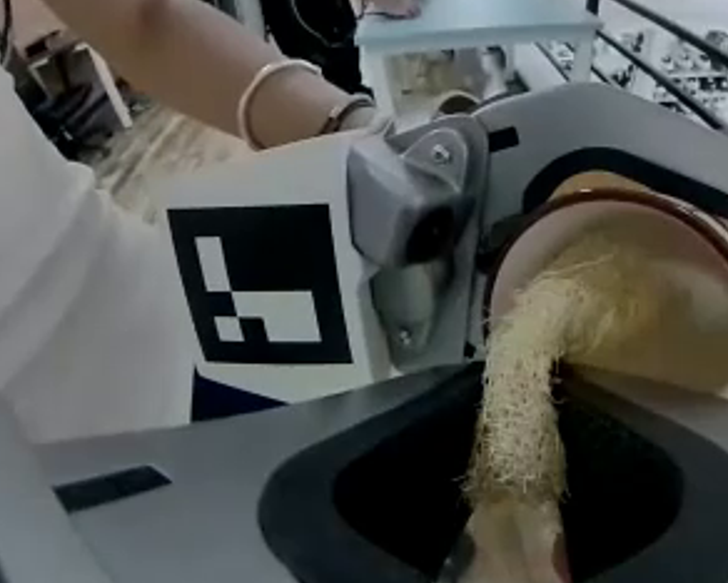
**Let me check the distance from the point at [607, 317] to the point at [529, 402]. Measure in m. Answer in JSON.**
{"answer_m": 0.032}

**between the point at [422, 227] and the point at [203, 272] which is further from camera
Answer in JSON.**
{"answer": "point at [203, 272]"}

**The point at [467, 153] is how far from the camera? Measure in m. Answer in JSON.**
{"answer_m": 0.099}

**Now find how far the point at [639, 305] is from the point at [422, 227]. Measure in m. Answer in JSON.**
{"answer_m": 0.058}

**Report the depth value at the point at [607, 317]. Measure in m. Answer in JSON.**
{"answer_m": 0.091}

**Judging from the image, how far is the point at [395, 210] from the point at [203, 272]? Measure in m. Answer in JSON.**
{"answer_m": 0.066}

